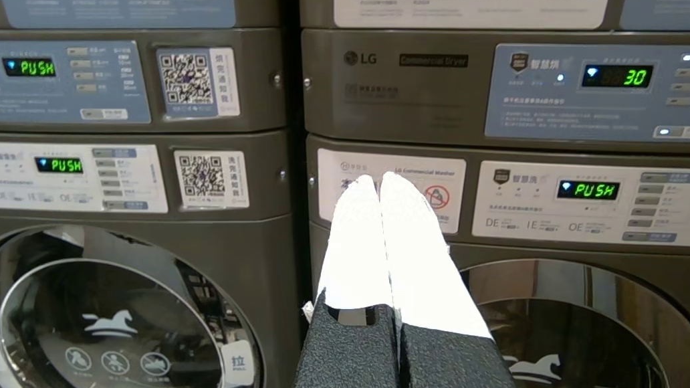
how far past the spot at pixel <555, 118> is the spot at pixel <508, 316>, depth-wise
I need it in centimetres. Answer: 13.1
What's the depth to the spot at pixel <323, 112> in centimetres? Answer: 56.1
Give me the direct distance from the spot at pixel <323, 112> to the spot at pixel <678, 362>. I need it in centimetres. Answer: 63.4
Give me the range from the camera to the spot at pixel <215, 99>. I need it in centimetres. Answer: 57.7
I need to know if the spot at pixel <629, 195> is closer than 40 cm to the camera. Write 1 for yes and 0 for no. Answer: 0
